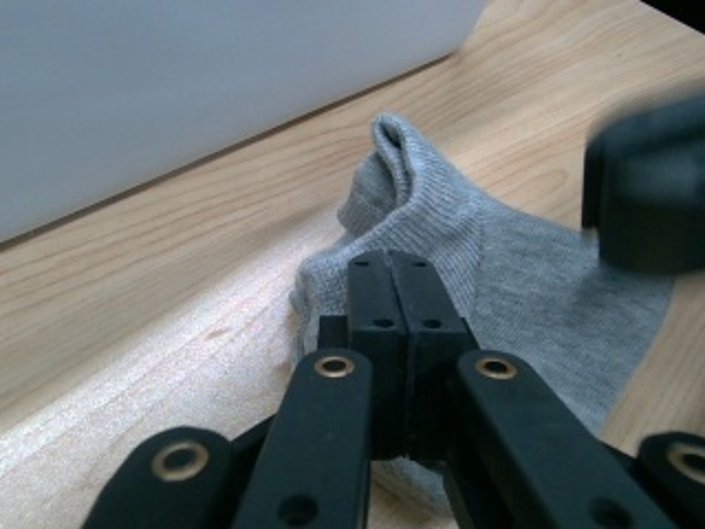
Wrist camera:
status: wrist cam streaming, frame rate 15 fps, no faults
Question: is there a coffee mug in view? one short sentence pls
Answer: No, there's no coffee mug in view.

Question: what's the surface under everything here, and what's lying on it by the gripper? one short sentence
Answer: A grey sock is lying on a light wood-grain surface.

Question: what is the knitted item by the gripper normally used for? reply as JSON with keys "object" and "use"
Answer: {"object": "sock", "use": "worn on the foot for warmth and comfort"}

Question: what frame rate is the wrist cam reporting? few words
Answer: 15 fps

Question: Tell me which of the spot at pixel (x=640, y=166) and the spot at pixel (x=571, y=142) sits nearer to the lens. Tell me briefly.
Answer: It looks like the spot at pixel (x=640, y=166) is nearer.

